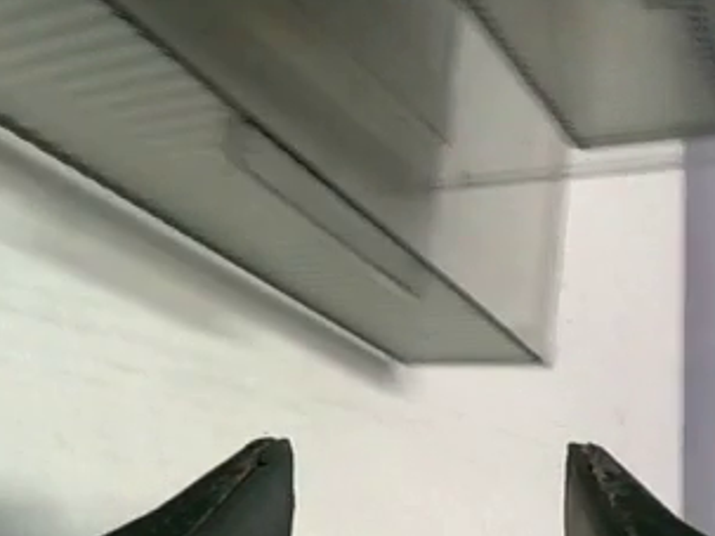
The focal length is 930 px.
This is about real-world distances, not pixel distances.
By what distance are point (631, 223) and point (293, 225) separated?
0.405 metres

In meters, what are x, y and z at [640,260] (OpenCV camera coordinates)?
(0.182, -0.005, 0.582)

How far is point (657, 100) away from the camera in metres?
0.265

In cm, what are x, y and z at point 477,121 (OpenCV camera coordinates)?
(4.5, -5.4, 34.7)

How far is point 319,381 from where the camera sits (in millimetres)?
272

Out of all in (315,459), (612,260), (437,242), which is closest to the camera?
(315,459)

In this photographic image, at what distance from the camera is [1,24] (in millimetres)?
152

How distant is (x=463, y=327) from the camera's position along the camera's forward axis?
0.254 meters

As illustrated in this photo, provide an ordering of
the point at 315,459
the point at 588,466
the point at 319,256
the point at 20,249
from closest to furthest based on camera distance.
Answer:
1. the point at 588,466
2. the point at 20,249
3. the point at 319,256
4. the point at 315,459

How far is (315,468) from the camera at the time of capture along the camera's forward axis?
0.266 m

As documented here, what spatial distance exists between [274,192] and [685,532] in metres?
0.113

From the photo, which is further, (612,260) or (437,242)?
(612,260)

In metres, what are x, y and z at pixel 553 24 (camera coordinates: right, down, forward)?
(0.051, -0.062, 0.241)

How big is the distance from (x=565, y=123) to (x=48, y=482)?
18.0cm

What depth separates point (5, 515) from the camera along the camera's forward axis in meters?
0.181

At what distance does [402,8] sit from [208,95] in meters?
0.173

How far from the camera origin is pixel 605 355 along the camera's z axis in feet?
1.662

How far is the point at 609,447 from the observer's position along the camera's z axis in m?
0.506

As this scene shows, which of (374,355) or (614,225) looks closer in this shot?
(374,355)

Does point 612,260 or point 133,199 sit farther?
point 612,260

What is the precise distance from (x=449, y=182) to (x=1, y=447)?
0.665 feet

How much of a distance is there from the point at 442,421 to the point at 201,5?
16.9cm

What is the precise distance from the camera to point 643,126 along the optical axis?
0.915 ft
